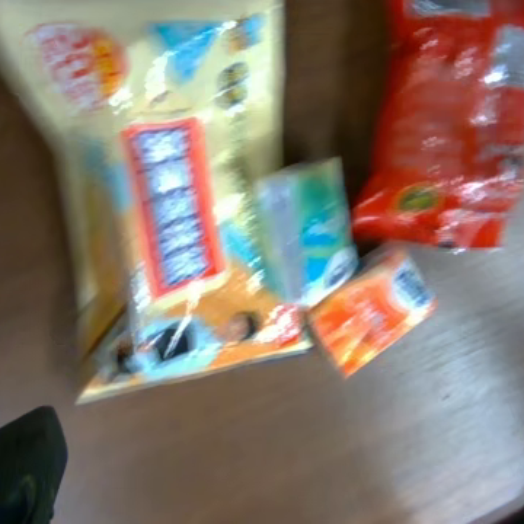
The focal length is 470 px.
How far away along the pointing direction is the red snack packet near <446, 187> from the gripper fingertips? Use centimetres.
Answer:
20.4 centimetres
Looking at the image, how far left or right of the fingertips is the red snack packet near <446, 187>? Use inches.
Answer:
3.5 inches to the right
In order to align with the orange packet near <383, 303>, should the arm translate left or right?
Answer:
right
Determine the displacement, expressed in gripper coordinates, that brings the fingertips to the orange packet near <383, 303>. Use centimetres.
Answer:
5.2 centimetres to the right / 7.9 centimetres down / 18.1 centimetres forward
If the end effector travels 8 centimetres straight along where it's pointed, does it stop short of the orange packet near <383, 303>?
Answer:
yes
